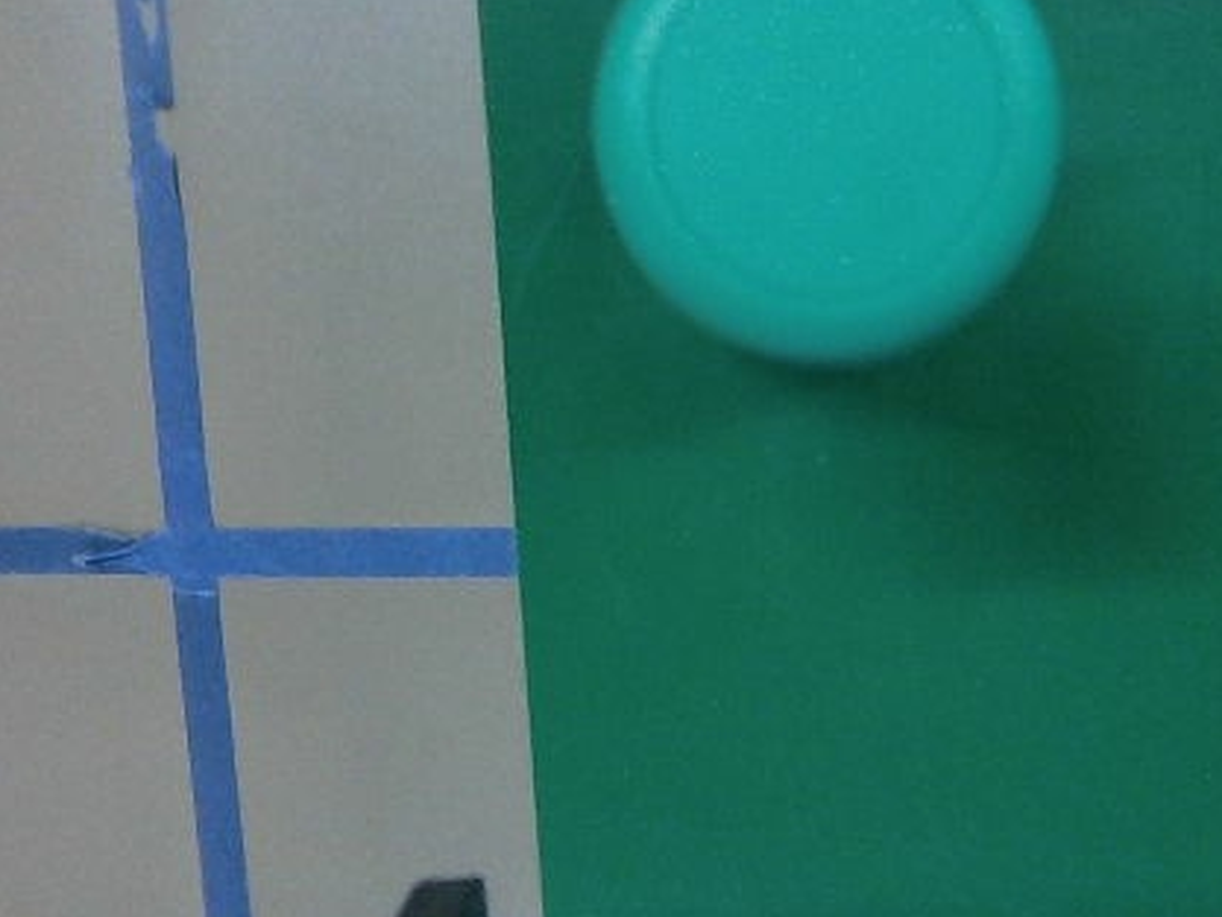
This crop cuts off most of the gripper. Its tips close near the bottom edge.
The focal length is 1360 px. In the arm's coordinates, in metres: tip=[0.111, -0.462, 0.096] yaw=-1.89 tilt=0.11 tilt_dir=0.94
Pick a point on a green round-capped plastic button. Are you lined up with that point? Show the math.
Green round-capped plastic button: at (824, 118)
Where the gripper would land: (903, 806)
Offset right in the image: about -0.007 m
Offset up in the image: about 0.090 m
Image right, in the arm's axes = (cos(yaw), sin(yaw)) = (cos(-1.89), sin(-1.89)) = (-0.314, -0.949)
Image up, in the arm's axes = (-sin(yaw), cos(yaw)) = (0.949, -0.314)
Move = offset right * image right + offset up * image up = -0.007 * (-0.314, -0.949) + 0.090 * (0.949, -0.314) = (0.088, -0.022) m
Target = tip + move = (0.111, -0.462) + (0.088, -0.022) = (0.199, -0.484) m
Length of the move = sqrt(0.088^2 + (-0.022)^2) = 0.091 m
Lined up (within 0.02 m)? 0.091 >= 0.02, so no
